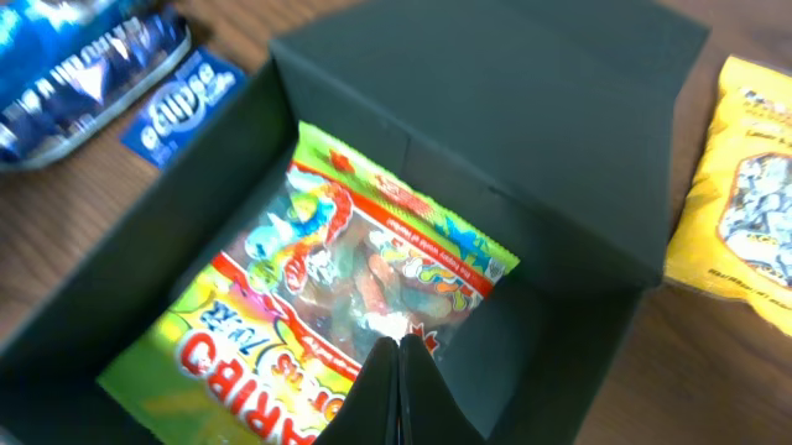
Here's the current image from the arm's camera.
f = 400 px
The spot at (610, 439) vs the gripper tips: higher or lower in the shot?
lower

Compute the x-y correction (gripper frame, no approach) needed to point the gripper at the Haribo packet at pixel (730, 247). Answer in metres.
right: 0.192, down: 0.037

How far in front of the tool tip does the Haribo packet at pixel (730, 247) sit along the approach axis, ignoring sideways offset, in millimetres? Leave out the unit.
129

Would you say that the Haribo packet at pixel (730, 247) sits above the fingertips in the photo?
yes

